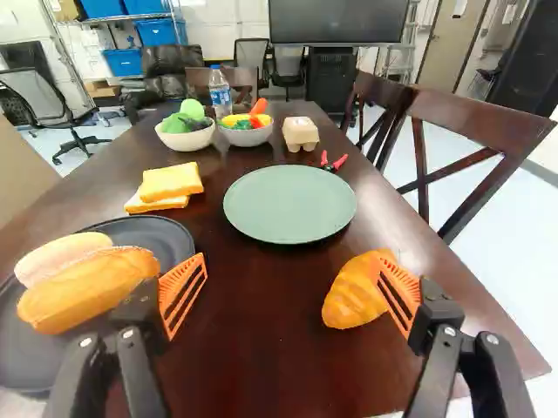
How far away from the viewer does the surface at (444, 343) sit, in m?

0.100 metres

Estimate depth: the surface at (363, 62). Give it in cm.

340.5 centimetres

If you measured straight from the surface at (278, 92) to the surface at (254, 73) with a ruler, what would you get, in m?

2.954 metres

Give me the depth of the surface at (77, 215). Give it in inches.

15.5 inches

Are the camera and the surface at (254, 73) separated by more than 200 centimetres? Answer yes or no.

No

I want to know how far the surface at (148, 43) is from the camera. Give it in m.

2.612 metres

